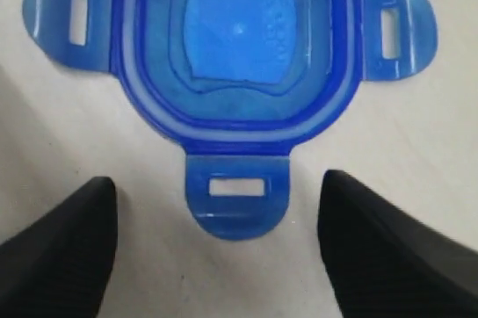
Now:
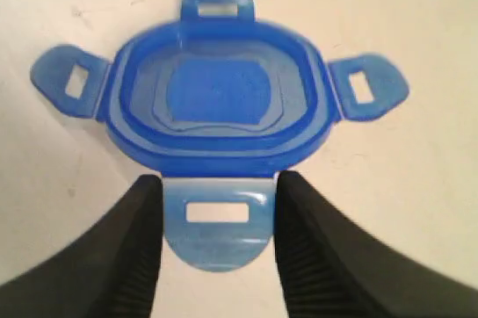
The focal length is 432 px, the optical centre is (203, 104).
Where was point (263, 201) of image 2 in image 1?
moved
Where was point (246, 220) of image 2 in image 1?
moved
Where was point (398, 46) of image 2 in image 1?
out of view
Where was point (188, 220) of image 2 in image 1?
moved
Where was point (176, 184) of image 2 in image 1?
moved
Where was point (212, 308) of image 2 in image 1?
out of view
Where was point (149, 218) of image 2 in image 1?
on the gripper
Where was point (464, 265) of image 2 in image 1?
out of view
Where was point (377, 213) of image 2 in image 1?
out of view
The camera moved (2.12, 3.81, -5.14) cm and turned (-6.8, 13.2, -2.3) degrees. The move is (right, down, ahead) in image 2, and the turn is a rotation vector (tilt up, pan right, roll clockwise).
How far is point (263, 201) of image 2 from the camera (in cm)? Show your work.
Match in image 1: it moved, so can't triangulate
Depth by eye ≈ 11.5 cm
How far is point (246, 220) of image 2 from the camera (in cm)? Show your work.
Match in image 1: it moved, so can't triangulate
Depth by eye ≈ 11.5 cm
